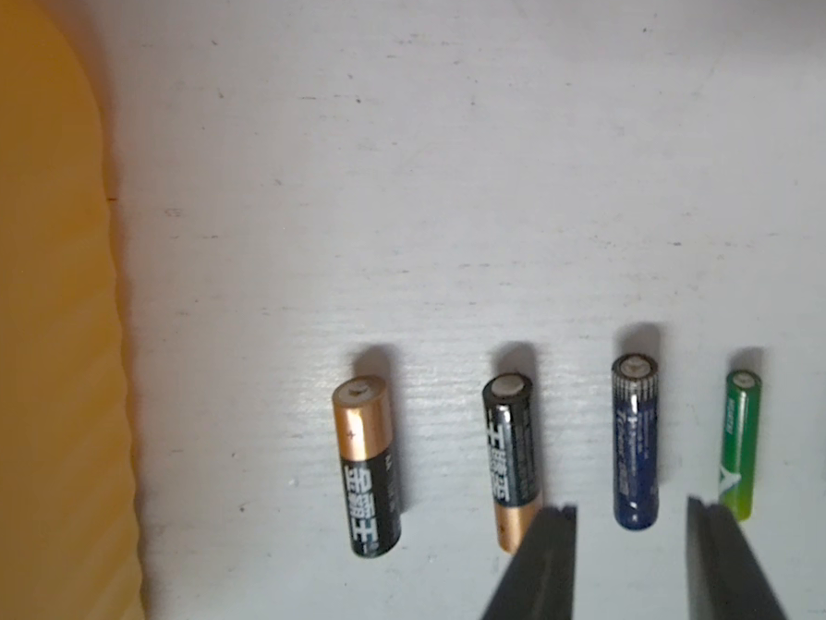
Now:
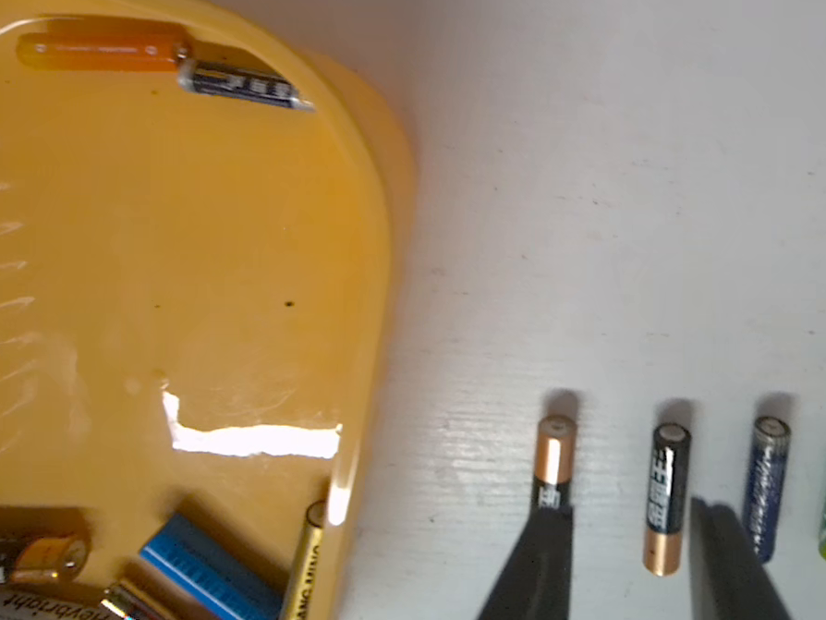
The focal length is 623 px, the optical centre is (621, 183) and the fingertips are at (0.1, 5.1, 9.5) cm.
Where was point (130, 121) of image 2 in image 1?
out of view
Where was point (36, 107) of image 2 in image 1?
out of view
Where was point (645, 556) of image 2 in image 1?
[498, 532]
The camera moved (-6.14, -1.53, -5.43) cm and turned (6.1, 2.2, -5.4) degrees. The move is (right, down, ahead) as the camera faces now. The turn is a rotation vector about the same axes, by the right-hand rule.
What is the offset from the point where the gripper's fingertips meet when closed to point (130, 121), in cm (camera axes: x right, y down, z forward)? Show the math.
In image 1: out of view, so can't triangulate
Estimated depth ~ 19.3 cm
Right of the camera ~ -15.3 cm
Down from the camera ~ -1.8 cm
Offset = (right, down, depth) - fingertips = (-15.3, -1.8, 19.3) - (0.1, 5.1, 9.5) = (-15.4, -6.9, 9.8) cm
If I closed now, would that point be between the fingertips? no
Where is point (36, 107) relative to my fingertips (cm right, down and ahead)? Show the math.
In image 1: out of view, so can't triangulate
Estimated depth ~ 19.1 cm
Right of the camera = (x - centre x) * depth / focal length = (36 - 621) * 19.1 / 623 = -17.9 cm
Down from the camera = (y - centre y) * depth / focal length = (107 - 183) * 19.1 / 623 = -2.3 cm
Offset = (right, down, depth) - fingertips = (-17.9, -2.3, 19.1) - (0.1, 5.1, 9.5) = (-18.0, -7.4, 9.6) cm
If I closed now, would that point be between the fingertips? no
